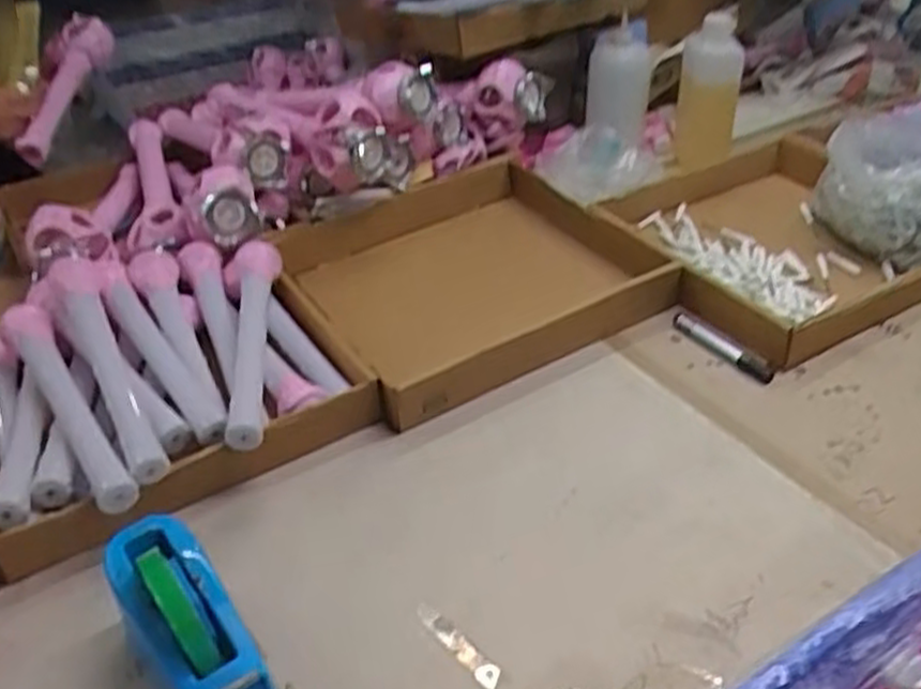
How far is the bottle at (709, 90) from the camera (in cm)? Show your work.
Endpoints: (719, 11), (700, 169)
Actual span ≈ 23.9 cm
Span in the image = sqrt((719 - 700)^2 + (169 - 11)^2) = 159 px
Focal length ≈ 840 px
Distance from the camera = focal length * actual span / span in the image = 840 * 23.9 / 159 = 126.3 cm
